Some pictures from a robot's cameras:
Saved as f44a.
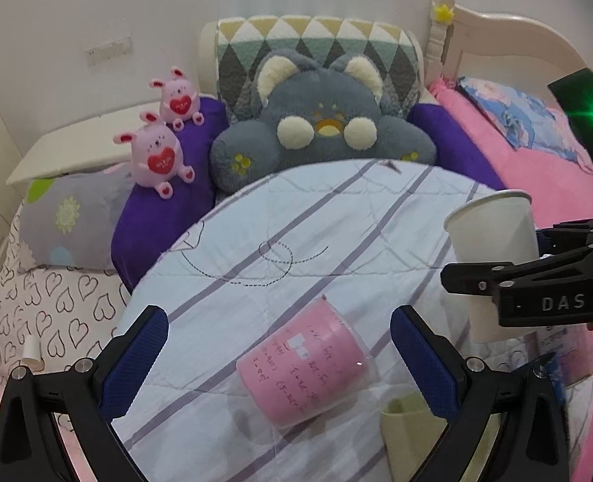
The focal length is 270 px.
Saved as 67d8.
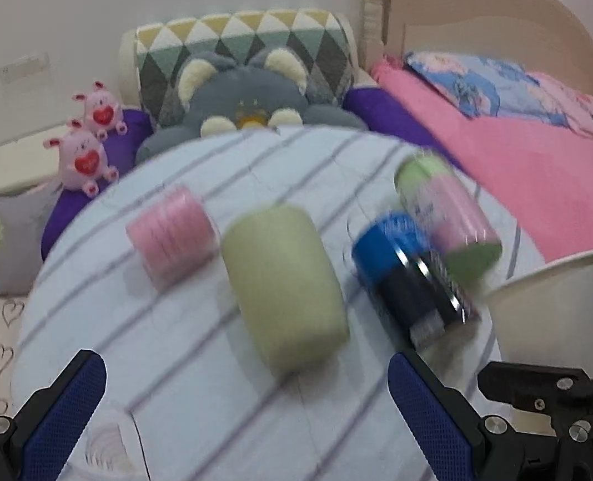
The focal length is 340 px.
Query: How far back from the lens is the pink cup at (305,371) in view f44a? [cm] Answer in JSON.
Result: {"answer_cm": 13.4}
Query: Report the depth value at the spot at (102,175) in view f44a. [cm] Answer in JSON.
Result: {"answer_cm": 67.7}
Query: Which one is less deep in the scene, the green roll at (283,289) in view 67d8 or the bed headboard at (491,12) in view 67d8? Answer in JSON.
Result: {"answer": "green roll"}
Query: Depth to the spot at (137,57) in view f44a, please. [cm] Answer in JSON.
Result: {"answer_cm": 73.0}
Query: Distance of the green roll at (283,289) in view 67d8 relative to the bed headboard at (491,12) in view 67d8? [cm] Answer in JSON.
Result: {"answer_cm": 150.7}
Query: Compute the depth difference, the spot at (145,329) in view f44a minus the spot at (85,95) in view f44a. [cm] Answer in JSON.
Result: {"answer_cm": -71.5}
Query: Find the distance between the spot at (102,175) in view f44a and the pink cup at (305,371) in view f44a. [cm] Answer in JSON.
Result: {"answer_cm": 87.0}
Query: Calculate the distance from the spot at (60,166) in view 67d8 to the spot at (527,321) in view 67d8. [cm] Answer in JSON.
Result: {"answer_cm": 74.6}
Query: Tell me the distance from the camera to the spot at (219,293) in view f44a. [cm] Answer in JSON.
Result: {"answer_cm": 21.2}
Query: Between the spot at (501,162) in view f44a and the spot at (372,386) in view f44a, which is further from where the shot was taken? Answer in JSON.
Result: {"answer": "spot at (501,162) in view f44a"}
